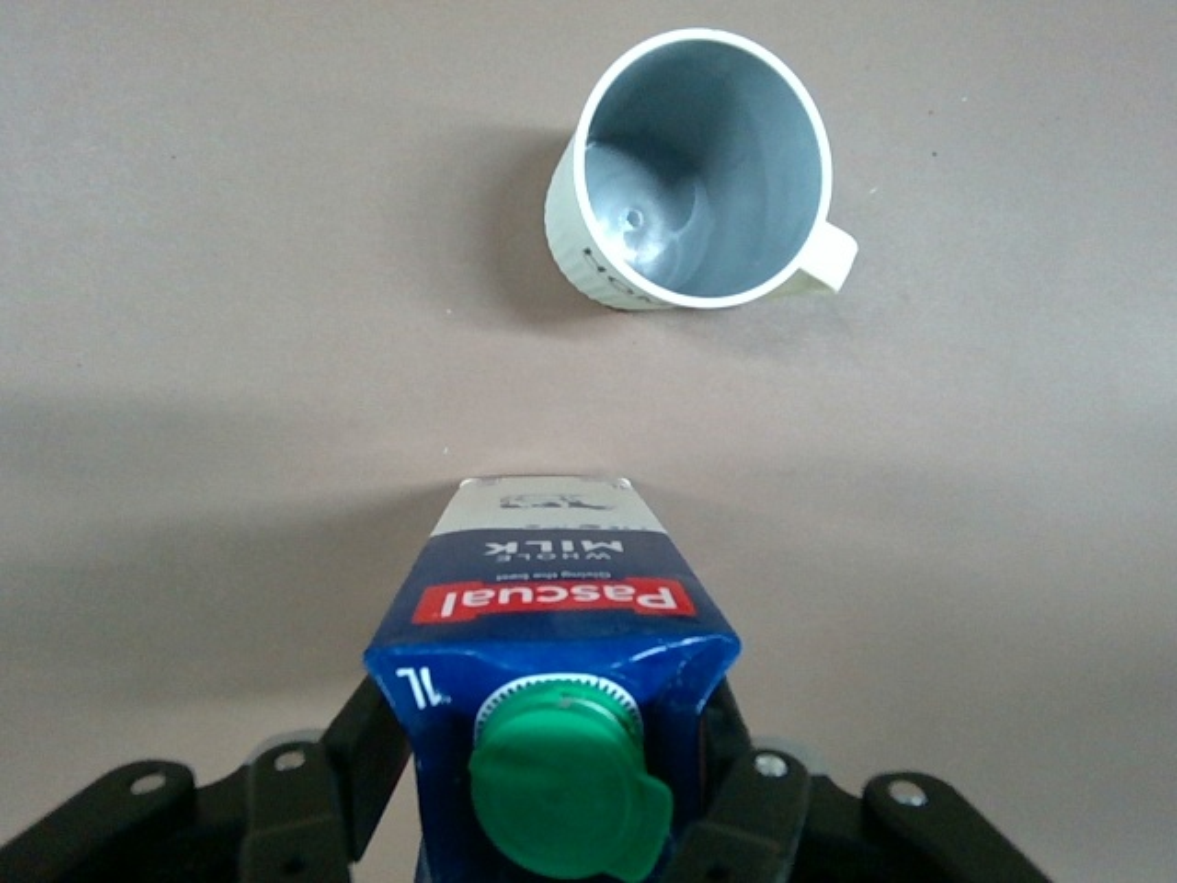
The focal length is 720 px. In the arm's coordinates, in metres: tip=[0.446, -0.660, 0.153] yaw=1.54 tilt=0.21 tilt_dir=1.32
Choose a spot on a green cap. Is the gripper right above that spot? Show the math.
Green cap: pixel (559, 777)
Spot straight below the gripper: (549, 718)
Offset right in the picture ≈ -0.006 m
Offset up in the picture ≈ 0.017 m (measured parallel to the ground, though from here the point appears below the landing spot)
Picture right, in the arm's axes = (cos(yaw), sin(yaw)) = (cos(1.54), sin(1.54)) = (0.031, 1.000)
Picture up, in the arm's axes = (-sin(yaw), cos(yaw)) = (-1.000, 0.031)
Move = offset right × picture right + offset up × picture up = -0.006 × (0.031, 1.000) + 0.017 × (-1.000, 0.031) = (-0.017, -0.005) m
New position = tip + move = (0.446, -0.660) + (-0.017, -0.005) = (0.429, -0.665) m
Length of the move = √((-0.017)² + (-0.005)²) = 0.018 m
Lined up (within 0.02 m)? 0.018 < 0.02, so yes
